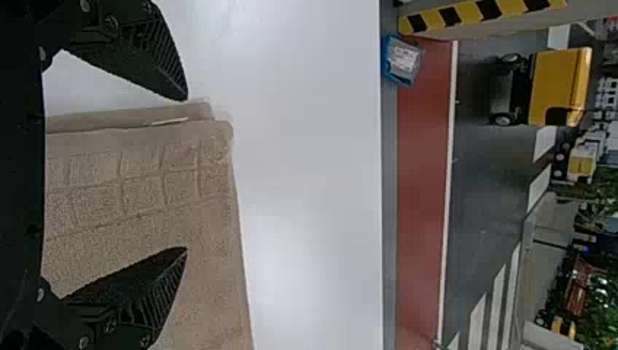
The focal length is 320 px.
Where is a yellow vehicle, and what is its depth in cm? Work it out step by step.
Location: (540, 89)
Edges: (541, 53), (541, 126)
Apparent span = 126 − 53 = 73 px
Real span ≈ 70.9 cm
Distance from the camera = focal length × real span / apparent span = 320 × 70.9 / 73 = 310.8 cm
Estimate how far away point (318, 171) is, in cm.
39.5
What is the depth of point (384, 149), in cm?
199.3
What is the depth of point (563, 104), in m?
2.957
